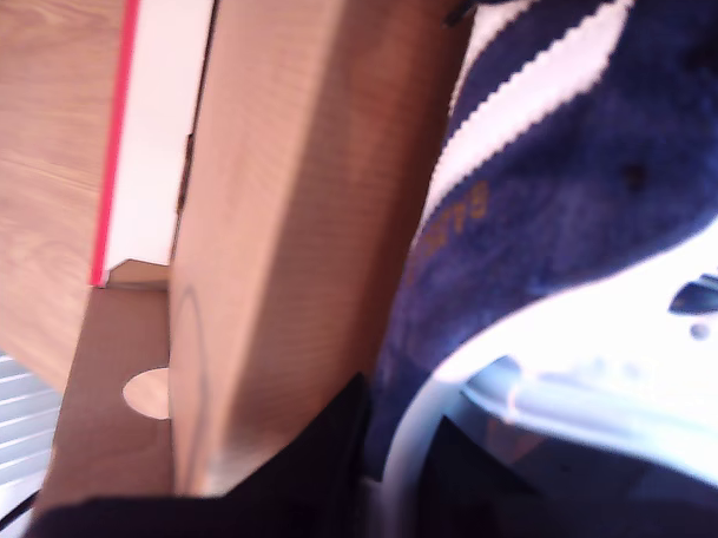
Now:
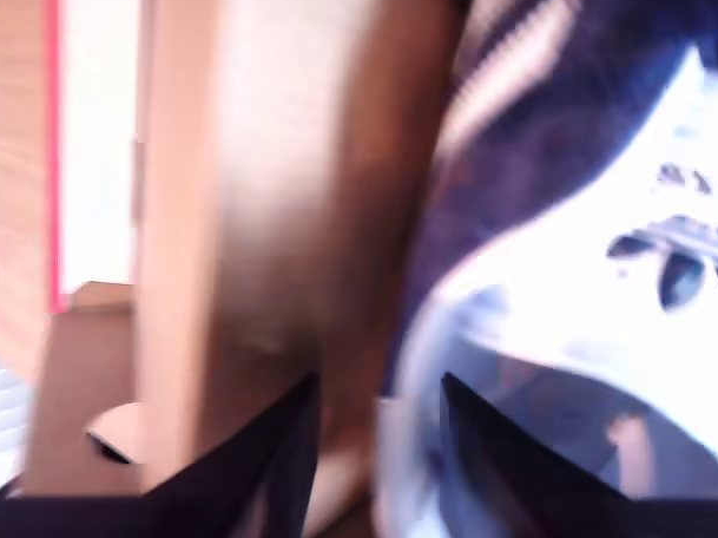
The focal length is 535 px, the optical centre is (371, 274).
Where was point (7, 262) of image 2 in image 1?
[55, 280]
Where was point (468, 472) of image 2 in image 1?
on the gripper
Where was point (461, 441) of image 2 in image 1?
on the gripper
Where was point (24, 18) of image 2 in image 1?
[91, 59]
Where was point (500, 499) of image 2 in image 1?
on the gripper
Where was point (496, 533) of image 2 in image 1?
on the gripper
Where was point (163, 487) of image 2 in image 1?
on the gripper
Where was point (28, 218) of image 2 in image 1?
[81, 239]
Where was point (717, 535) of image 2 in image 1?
on the gripper
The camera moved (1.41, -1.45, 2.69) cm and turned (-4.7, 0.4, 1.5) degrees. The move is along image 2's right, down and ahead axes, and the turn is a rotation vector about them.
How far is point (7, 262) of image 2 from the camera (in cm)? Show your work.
Same point in image 1: (55, 280)
Lens distortion: small
Without the rotation = (55, 280) rotated by (4.7, -0.4, -1.5) degrees = (49, 244)
Disparity in x = 49 - 7 = 42 px
Pixels from centre = 49 - 371 = -322 px
Depth = (focal length * move right - pixels from centre * move ahead) / disparity = (535 * 1.41 - (-322) * 2.69) / 42 = (754.35 - (-866.18)) / 42 = 1620.53 / 42 = 38.6 cm
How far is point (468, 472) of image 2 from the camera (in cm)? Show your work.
Same point in image 1: it moves with the camera, so can't triangulate
Depth by eye ~ 10.5 cm
